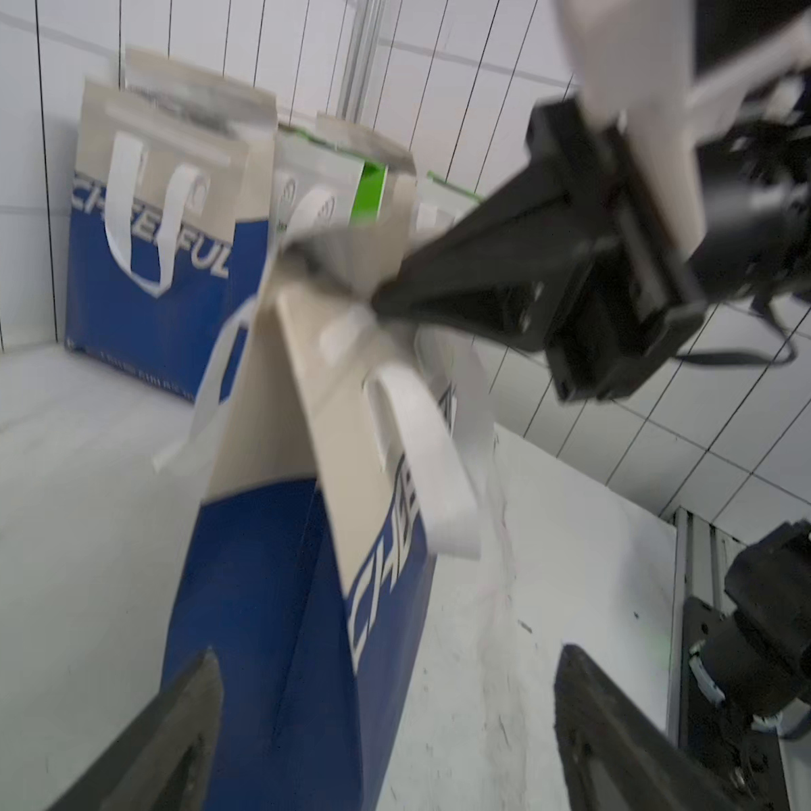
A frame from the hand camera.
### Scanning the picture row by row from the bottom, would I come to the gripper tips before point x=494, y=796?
no

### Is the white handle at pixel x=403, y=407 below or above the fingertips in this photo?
above

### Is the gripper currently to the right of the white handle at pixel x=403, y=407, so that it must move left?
no

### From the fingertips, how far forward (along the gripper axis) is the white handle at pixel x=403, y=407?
9 centimetres

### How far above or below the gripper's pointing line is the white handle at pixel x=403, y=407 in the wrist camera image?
1 centimetre up

